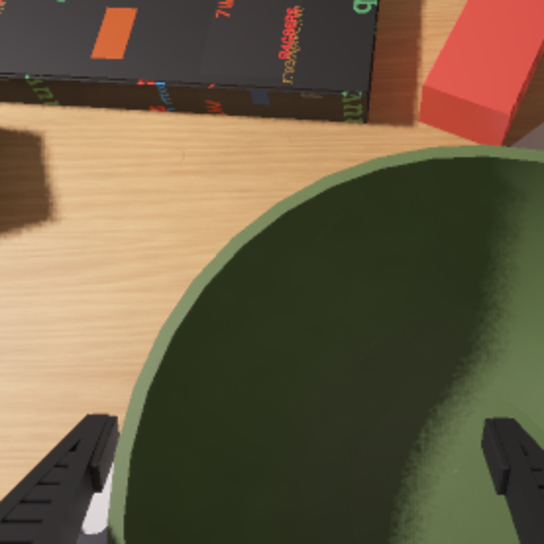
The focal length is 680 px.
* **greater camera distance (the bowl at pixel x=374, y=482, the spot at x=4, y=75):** The spot at x=4, y=75
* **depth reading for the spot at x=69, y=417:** 19.5 centimetres
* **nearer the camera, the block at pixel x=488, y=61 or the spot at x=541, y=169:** The spot at x=541, y=169
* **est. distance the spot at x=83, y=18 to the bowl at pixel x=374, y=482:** 17.5 centimetres
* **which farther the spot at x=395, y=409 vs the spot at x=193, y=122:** The spot at x=193, y=122
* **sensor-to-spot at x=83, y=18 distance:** 23.0 centimetres
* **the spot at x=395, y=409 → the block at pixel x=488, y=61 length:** 10.7 centimetres
